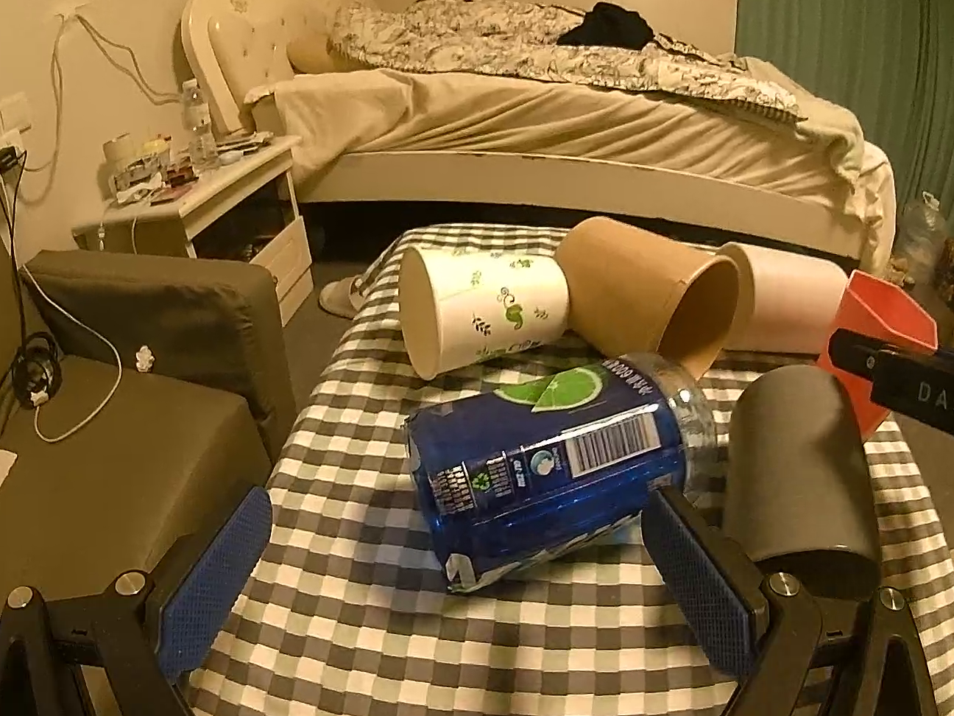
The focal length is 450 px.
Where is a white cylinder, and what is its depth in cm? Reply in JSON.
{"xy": [465, 309], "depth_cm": 21.5}
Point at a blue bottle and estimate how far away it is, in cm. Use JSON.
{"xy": [527, 471], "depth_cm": 13.3}
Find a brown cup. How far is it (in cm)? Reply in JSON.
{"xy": [641, 292], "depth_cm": 20.1}
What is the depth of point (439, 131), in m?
1.038
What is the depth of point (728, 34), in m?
1.672
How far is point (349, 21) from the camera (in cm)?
114.1
